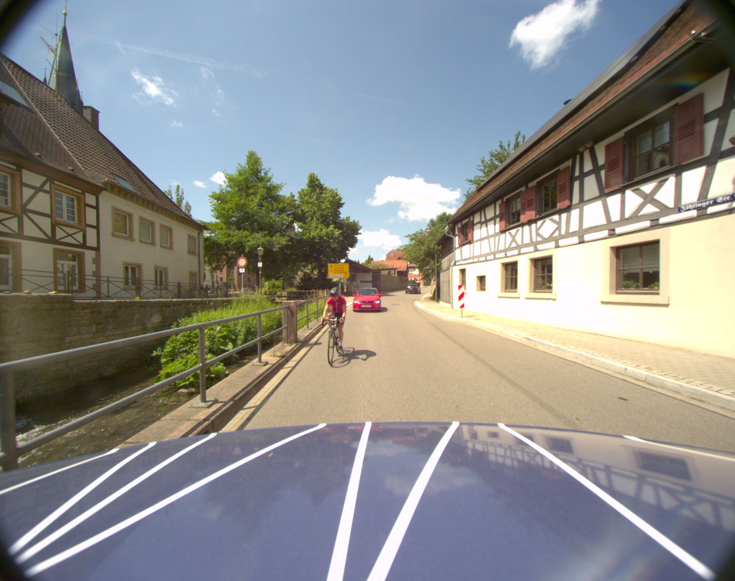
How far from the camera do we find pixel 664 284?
526cm

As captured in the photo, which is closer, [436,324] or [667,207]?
[667,207]

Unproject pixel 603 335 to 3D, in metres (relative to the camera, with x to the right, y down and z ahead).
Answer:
(5.92, 1.06, 6.51)

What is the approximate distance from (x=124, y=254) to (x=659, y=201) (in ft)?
70.6

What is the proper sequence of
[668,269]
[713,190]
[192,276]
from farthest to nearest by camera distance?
[192,276] → [668,269] → [713,190]

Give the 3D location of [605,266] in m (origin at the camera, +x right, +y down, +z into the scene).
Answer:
(5.90, -0.67, 6.44)

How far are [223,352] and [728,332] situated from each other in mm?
10474

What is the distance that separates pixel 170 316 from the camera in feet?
27.2

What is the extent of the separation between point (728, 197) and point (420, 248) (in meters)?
18.0

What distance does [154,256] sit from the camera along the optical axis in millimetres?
16580

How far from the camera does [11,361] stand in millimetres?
4574

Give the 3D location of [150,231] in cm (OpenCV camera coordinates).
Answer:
(-1392, -395, 1647)

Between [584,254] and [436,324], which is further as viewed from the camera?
[436,324]

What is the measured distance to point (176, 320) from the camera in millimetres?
8516

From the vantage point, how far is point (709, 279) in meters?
4.62

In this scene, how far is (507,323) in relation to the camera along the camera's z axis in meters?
9.77

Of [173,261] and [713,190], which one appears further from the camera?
[173,261]

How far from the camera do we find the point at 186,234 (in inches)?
792

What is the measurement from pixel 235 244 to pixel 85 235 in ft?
32.5

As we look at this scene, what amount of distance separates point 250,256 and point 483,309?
20078mm

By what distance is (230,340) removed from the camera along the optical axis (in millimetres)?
7775

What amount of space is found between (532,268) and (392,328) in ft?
17.7

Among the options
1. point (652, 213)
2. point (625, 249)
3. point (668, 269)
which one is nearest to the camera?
point (668, 269)
